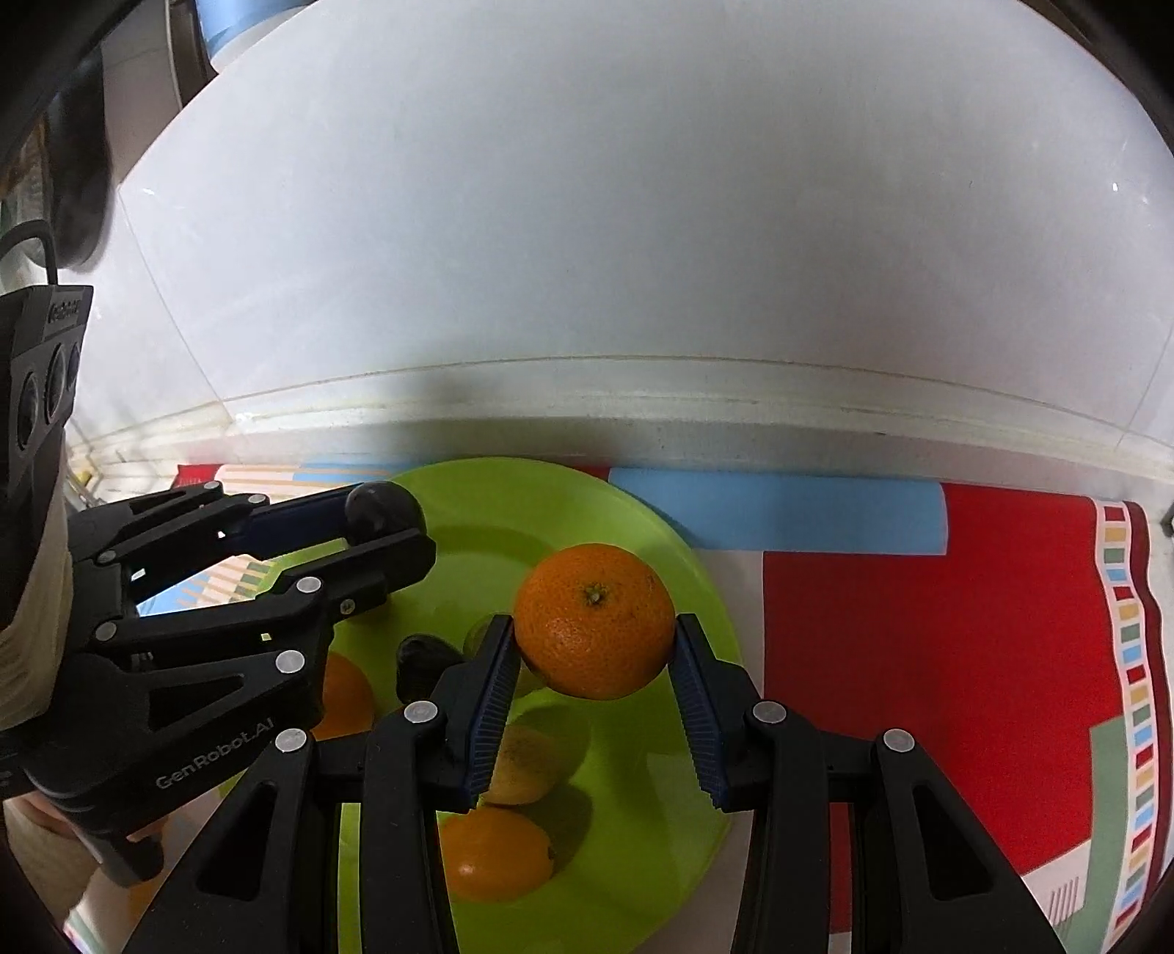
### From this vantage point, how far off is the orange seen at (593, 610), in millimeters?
~102 mm.

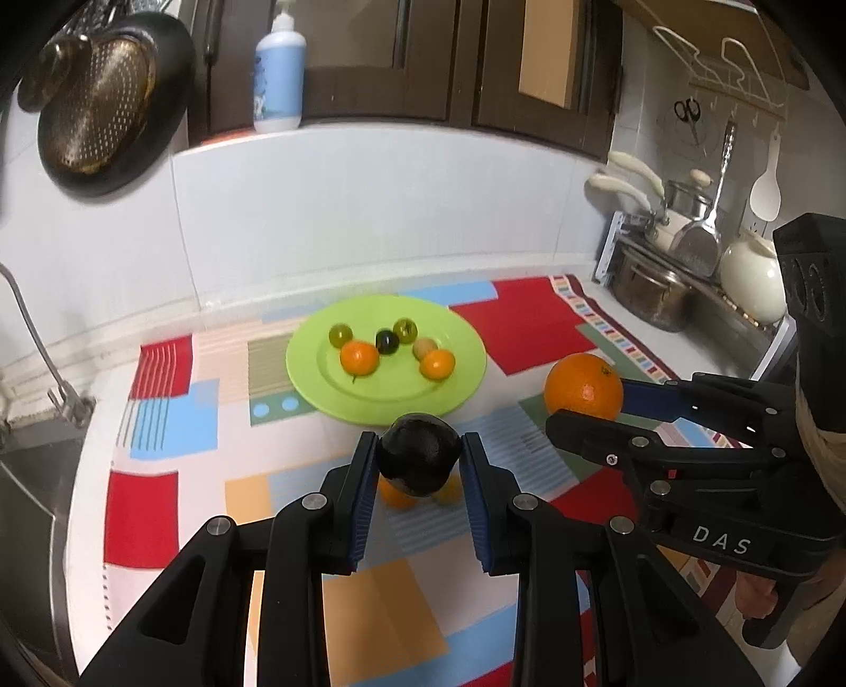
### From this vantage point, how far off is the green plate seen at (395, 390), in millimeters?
~324 mm.

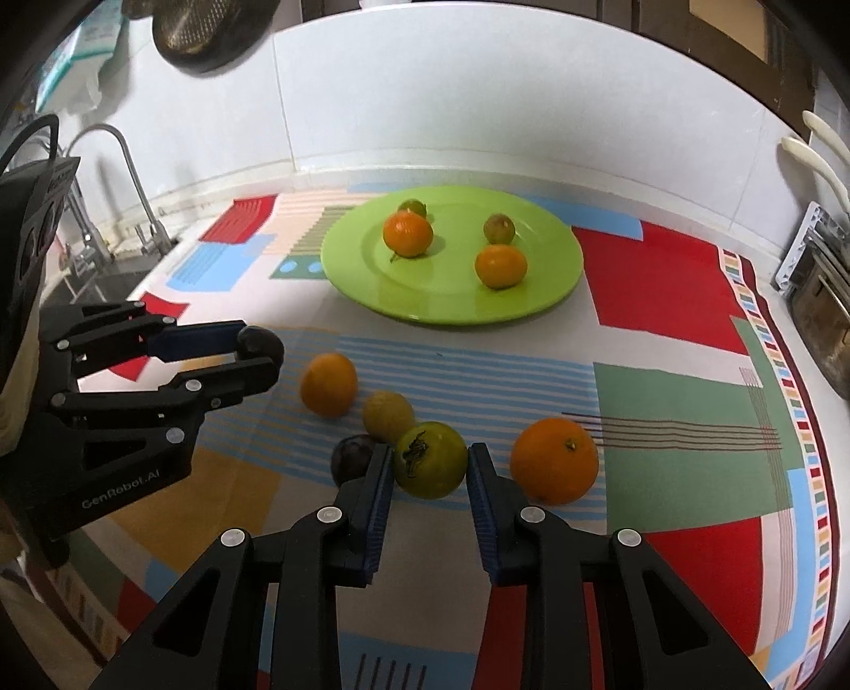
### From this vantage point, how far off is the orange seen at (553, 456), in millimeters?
~124 mm.

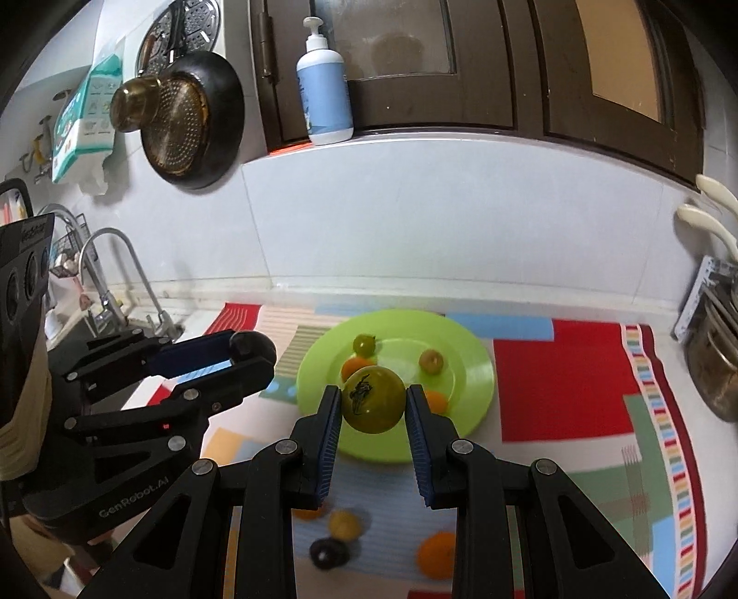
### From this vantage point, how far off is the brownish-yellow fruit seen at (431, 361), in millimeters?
~302 mm.

